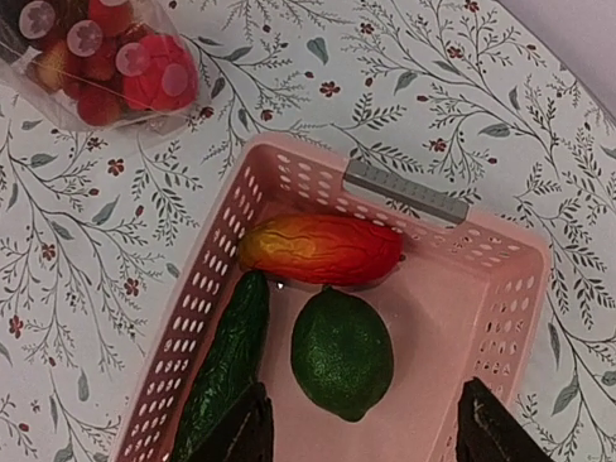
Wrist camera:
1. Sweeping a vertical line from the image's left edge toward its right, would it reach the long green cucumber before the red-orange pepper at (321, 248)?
yes
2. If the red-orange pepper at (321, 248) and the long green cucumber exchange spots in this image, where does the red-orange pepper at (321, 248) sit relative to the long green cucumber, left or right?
left
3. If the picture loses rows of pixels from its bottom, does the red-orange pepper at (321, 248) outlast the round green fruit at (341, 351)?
yes
